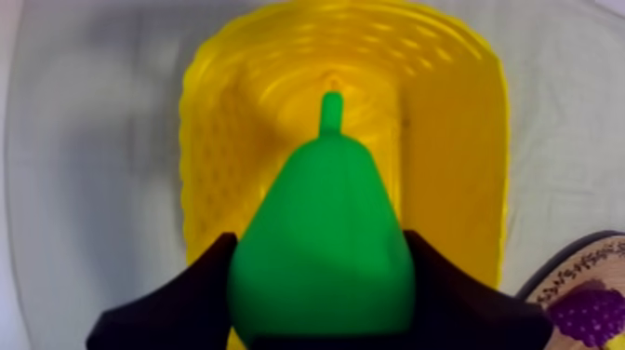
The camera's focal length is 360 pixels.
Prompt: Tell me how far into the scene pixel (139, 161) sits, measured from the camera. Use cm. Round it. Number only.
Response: 30

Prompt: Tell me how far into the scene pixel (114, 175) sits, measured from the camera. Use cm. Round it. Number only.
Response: 30

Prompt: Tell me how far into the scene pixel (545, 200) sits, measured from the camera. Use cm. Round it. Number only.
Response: 33

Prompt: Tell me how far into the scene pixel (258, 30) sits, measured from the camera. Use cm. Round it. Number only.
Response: 19

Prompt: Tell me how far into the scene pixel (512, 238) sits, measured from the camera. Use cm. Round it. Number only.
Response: 33

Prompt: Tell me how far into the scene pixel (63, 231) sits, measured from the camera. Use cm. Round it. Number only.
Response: 30

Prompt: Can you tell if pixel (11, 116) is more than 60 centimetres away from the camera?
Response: no

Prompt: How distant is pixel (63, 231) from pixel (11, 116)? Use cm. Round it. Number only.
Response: 14

